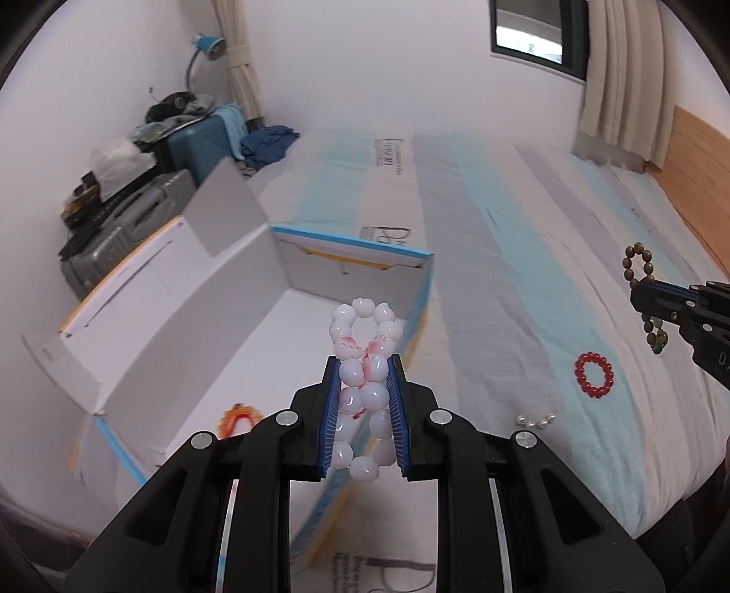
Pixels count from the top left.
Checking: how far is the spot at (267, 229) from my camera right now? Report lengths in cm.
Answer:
36.9 cm.
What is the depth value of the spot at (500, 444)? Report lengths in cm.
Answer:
6.9 cm.
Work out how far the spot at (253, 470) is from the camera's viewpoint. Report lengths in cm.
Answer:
5.6 cm.
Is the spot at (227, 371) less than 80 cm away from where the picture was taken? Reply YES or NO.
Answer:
YES.
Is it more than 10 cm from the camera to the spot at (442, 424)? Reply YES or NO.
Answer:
NO.
